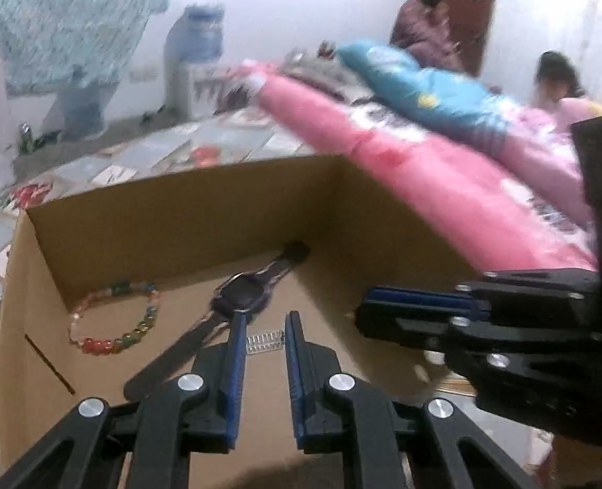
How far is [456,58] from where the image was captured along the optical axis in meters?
1.472

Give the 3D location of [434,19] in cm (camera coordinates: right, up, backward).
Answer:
(88.1, 139.4, -153.1)

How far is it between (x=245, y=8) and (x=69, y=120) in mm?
1377

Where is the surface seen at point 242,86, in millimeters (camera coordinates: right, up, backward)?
(-154, 442, -809)

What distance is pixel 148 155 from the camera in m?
0.482

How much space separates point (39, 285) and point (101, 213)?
0.257 ft

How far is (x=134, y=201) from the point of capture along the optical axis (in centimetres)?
23.3

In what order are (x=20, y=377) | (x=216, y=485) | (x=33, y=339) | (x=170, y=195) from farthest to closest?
(x=170, y=195) → (x=216, y=485) → (x=33, y=339) → (x=20, y=377)

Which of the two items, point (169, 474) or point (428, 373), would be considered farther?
point (428, 373)

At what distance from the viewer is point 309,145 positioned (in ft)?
2.025

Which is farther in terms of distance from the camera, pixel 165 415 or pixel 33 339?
pixel 33 339

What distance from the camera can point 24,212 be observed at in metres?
0.177

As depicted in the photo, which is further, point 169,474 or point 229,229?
point 229,229

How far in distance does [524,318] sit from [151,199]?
26.7 cm

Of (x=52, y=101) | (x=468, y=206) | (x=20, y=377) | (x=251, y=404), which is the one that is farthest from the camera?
(x=52, y=101)

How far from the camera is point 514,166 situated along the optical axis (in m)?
0.589

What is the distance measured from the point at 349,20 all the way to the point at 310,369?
285.3 cm

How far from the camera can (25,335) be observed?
0.134 meters

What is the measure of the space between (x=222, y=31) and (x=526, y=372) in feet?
7.010

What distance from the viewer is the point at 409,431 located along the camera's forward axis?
0.219 ft

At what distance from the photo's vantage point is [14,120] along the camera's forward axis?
1.229 metres

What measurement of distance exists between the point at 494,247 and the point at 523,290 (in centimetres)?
30.2

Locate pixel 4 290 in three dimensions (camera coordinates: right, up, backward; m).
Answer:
(-0.165, -0.027, -0.122)
